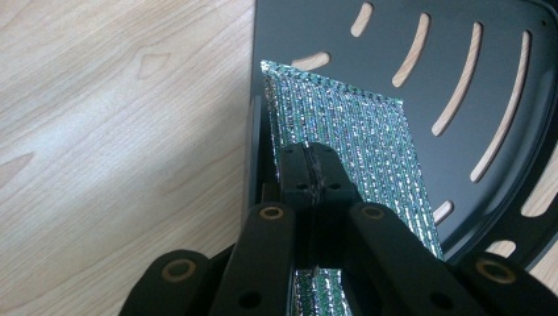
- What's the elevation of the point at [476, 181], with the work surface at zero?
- 0.0 cm
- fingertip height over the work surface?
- 5.0 cm
